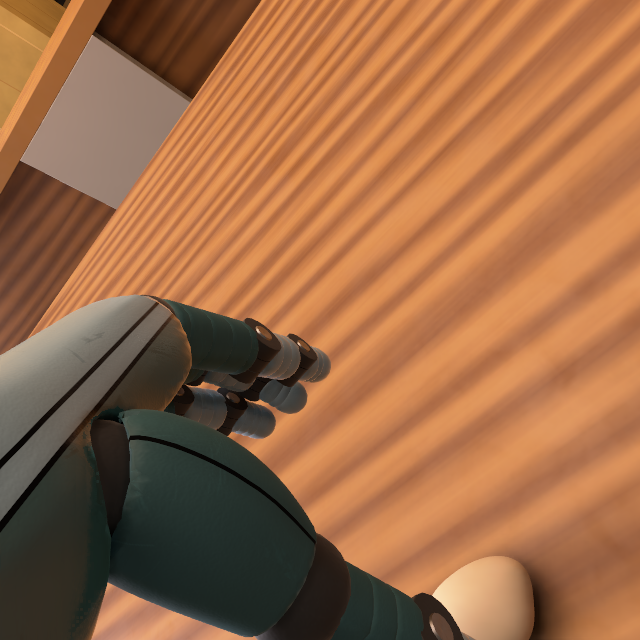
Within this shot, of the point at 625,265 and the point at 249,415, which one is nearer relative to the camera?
the point at 249,415

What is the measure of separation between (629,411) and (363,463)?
8.10 inches

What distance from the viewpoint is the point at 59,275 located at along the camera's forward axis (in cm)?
184.4

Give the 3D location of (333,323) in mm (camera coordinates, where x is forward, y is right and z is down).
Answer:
(548, 13, 3)

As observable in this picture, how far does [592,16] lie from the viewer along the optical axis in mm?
449

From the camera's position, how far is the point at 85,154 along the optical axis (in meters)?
1.543

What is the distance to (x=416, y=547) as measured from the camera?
391 mm

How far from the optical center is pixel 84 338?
0.091m

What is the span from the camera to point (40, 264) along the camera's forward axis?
1.799 metres

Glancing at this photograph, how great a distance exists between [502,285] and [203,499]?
1.238 feet

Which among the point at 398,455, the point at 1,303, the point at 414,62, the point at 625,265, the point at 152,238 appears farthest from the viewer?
the point at 1,303

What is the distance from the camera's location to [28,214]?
5.502 ft

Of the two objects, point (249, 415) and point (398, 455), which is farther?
point (398, 455)

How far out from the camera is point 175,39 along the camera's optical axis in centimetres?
146.5

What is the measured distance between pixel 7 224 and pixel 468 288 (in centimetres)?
165.4

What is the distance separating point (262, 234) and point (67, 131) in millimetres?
1055

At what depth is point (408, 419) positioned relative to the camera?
1.433 ft

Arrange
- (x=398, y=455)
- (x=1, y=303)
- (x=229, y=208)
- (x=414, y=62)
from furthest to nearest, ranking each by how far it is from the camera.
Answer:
(x=1, y=303), (x=229, y=208), (x=414, y=62), (x=398, y=455)

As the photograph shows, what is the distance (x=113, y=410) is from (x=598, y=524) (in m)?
0.312

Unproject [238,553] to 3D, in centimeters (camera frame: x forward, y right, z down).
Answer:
(7.8, -1.1, 3.3)

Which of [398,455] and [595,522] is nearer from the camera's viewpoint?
[595,522]

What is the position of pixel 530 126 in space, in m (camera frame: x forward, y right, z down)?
(0.455, 0.172, -0.158)

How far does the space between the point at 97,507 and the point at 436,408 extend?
37.3 centimetres
